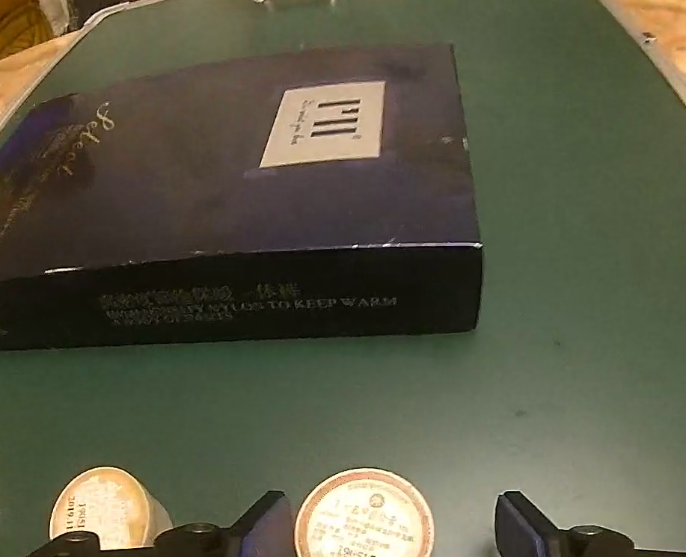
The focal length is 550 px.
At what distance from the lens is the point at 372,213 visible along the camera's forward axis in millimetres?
194

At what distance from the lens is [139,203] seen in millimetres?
218

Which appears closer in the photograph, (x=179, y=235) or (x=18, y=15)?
(x=179, y=235)

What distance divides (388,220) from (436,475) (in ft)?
0.289

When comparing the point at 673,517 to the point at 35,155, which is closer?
the point at 673,517

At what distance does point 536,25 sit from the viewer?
40.3 centimetres

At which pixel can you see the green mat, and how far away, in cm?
(623, 304), 21.3 cm

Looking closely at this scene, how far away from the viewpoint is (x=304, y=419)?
198 millimetres

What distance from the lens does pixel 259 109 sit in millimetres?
253

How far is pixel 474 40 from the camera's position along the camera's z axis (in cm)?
38.7

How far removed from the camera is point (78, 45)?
0.525 meters

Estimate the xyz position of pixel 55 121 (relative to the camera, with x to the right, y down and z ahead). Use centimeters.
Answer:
(-16.9, -9.8, 29.1)

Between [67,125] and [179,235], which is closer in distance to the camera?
[179,235]

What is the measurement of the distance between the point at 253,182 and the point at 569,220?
144mm

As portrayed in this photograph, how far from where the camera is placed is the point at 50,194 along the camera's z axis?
9.34 inches

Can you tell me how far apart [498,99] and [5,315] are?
0.295m

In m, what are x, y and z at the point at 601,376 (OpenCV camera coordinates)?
(0.097, 0.035, 0.192)

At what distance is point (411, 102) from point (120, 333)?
160 millimetres
